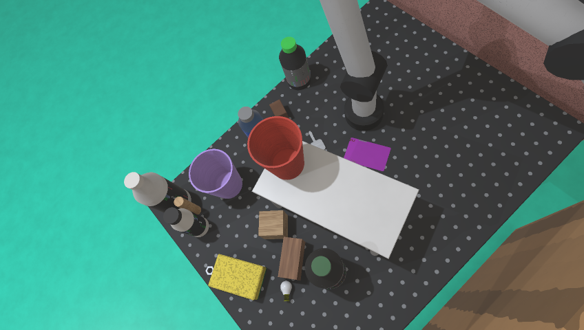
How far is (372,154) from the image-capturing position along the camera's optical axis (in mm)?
743

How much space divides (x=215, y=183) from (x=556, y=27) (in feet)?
2.064

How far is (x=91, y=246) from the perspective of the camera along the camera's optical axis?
1.552 meters

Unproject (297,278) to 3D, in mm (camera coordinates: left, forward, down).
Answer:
(-9, 653, 207)

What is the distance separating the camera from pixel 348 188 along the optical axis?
0.625 metres

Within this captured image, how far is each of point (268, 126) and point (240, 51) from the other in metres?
1.274

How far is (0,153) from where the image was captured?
182.4 centimetres

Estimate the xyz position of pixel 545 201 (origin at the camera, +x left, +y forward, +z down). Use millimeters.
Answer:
(-897, 1273, 131)

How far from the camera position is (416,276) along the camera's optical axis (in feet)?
2.138

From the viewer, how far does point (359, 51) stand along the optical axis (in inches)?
21.84

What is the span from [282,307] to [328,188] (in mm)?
247

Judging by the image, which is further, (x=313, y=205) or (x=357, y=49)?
(x=313, y=205)

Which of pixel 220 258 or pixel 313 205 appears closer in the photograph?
pixel 313 205

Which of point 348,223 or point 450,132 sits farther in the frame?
point 450,132

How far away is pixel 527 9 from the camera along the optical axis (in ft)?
1.221

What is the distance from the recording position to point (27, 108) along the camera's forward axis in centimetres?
189.1

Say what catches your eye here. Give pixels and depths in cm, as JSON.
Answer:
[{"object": "cup", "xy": [215, 174], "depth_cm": 77.4}, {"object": "bottle", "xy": [186, 221], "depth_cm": 67.1}, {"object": "bulb", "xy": [286, 289], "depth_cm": 66.8}, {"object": "block", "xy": [291, 258], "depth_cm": 66.3}]

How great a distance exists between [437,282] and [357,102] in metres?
0.360
